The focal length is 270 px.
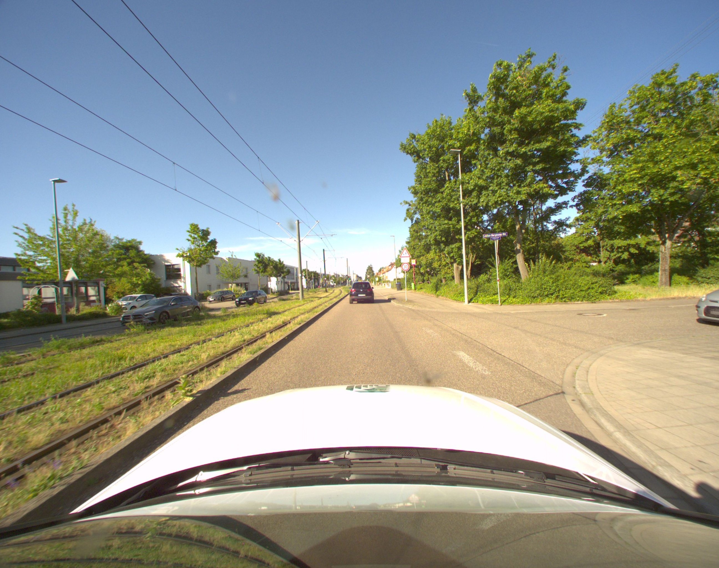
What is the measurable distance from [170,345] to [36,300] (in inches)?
1111

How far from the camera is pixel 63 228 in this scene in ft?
55.5

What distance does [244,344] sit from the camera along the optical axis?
7051mm

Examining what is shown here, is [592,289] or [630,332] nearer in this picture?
[630,332]

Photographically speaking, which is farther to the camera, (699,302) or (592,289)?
(592,289)

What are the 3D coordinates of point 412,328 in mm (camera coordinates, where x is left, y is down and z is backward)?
(-1543, 1485, -8726)

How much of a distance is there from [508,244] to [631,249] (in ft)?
91.2

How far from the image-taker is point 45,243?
57.7 feet

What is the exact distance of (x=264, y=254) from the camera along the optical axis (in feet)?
124

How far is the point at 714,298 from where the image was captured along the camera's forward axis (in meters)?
7.22

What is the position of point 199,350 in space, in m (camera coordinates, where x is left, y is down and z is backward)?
(3.90, 1.60, -6.35)

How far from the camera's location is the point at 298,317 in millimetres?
11206

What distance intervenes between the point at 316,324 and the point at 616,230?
1841 cm

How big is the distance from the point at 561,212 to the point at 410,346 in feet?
65.3

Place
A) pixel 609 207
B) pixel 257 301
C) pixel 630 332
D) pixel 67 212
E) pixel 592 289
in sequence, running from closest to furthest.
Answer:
1. pixel 630 332
2. pixel 592 289
3. pixel 609 207
4. pixel 67 212
5. pixel 257 301

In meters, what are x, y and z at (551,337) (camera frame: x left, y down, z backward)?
(-4.74, 1.38, -6.82)

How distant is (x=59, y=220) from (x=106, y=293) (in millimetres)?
19400

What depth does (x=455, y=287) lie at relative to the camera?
17898 millimetres

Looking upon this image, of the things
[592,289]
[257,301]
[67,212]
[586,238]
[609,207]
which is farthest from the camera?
[586,238]

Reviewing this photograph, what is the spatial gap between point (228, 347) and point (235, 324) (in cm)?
447

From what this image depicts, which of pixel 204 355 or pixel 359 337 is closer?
pixel 204 355

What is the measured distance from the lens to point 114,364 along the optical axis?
545cm

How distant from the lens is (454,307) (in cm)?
1430
